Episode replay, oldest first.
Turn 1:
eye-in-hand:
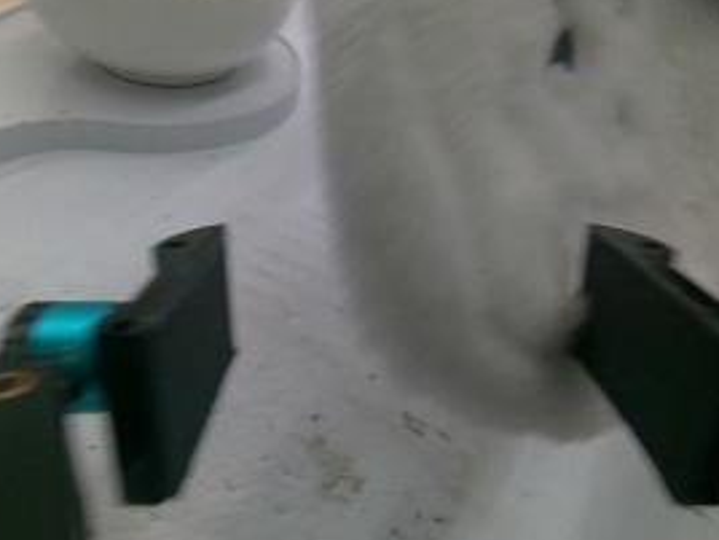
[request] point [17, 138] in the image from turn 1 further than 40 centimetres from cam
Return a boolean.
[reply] false
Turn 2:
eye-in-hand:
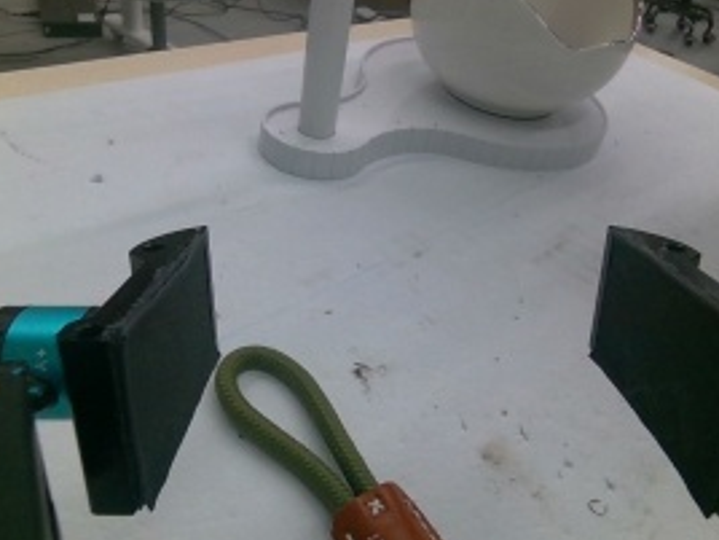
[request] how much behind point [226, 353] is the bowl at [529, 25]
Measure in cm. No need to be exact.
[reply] 10
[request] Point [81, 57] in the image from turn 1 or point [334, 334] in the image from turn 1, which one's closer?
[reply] point [334, 334] in the image from turn 1
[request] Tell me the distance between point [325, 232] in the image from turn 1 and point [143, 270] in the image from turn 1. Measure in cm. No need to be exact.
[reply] 8
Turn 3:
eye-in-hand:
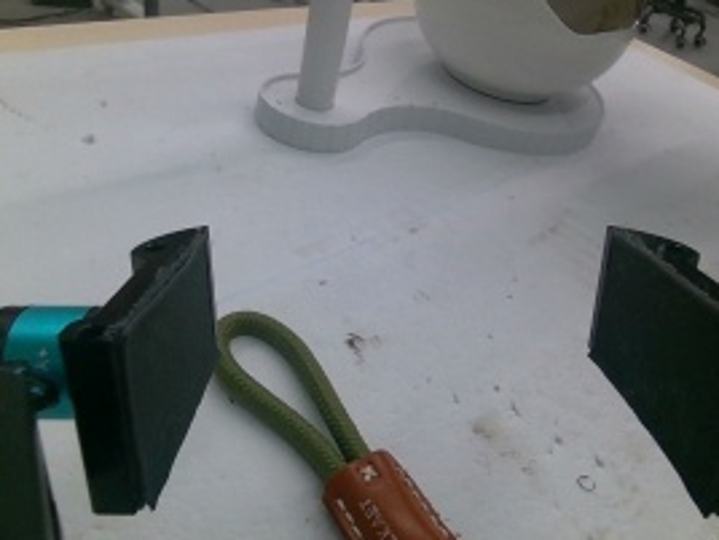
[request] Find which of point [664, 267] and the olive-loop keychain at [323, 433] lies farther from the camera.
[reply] olive-loop keychain at [323, 433]
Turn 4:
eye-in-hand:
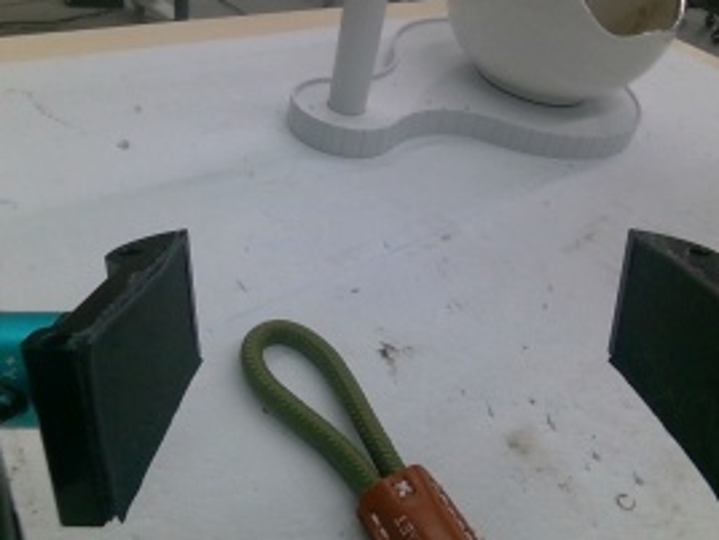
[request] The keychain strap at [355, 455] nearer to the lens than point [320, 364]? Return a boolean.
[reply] true
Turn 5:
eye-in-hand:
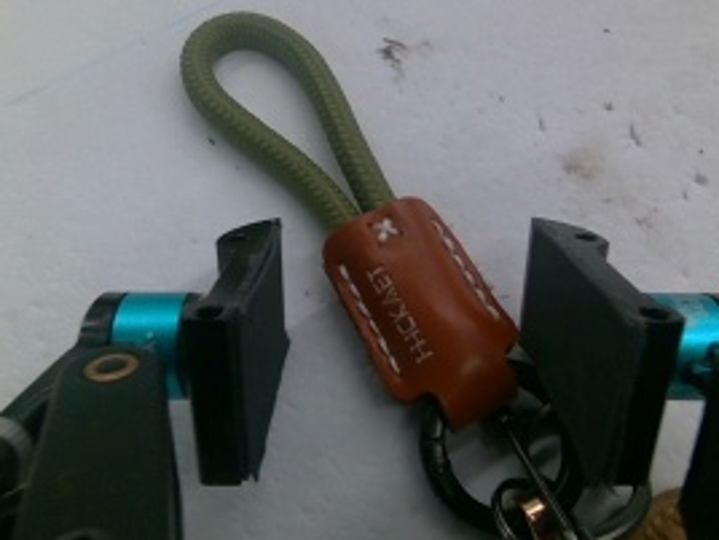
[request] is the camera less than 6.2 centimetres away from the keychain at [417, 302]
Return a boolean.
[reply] false
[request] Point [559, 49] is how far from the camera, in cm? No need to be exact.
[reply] 14
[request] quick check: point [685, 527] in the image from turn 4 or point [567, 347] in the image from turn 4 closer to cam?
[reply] point [685, 527] in the image from turn 4
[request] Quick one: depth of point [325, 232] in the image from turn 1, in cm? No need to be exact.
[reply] 25
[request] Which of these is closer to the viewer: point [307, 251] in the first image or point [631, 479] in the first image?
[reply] point [631, 479] in the first image
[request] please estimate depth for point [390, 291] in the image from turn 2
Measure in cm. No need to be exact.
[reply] 24
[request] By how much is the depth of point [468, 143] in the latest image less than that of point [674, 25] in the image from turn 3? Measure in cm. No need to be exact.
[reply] 319
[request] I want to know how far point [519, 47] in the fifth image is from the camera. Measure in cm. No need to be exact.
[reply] 14
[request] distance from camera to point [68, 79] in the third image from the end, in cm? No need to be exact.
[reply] 29
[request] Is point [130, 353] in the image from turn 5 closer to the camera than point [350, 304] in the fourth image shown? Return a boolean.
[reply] true
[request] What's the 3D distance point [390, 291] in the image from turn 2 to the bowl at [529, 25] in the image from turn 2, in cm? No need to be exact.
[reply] 16
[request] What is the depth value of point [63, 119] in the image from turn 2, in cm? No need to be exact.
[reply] 30
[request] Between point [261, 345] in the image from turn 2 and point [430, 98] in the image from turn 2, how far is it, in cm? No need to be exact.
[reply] 23
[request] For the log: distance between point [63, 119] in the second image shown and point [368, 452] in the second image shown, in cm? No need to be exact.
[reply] 24
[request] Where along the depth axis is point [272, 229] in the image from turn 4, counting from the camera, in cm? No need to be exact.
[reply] 24
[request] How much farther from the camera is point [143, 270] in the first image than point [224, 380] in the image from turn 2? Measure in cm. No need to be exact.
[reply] 3
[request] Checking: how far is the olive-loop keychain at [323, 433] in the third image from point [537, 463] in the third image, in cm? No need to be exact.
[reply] 7
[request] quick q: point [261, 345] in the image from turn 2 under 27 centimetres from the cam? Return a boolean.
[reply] true
